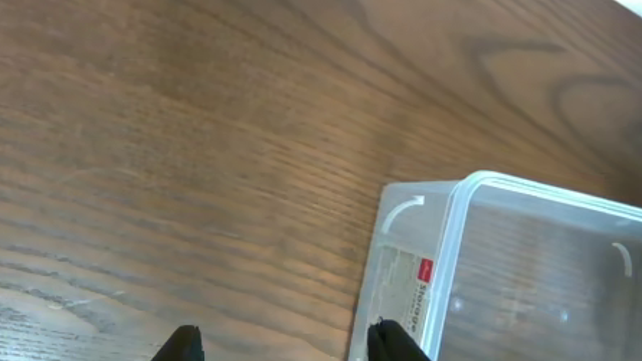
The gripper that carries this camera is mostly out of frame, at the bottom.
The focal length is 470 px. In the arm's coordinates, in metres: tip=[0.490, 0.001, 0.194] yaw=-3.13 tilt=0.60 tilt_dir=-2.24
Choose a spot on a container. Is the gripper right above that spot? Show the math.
Container: at (576, 301)
Spot straight below the gripper: (174, 233)
Gap right in the picture: about 0.343 m
Gap up in the picture: about -0.073 m
Picture right, in the arm's axes = (cos(yaw), sin(yaw)) = (cos(-3.13), sin(-3.13)) = (-1.000, -0.012)
Picture up, in the arm's axes = (-sin(yaw), cos(yaw)) = (0.012, -1.000)
Move = gap right * picture right + gap up * picture up = 0.343 * (-1.000, -0.012) + (-0.073) * (0.012, -1.000) = (-0.344, 0.069) m
New position = tip + move = (0.490, 0.001) + (-0.344, 0.069) = (0.146, 0.070) m
Distance to move = sqrt((-0.344)^2 + 0.069^2) = 0.351 m
Lined up (within 0.02 m)? 0.351 >= 0.02, so no
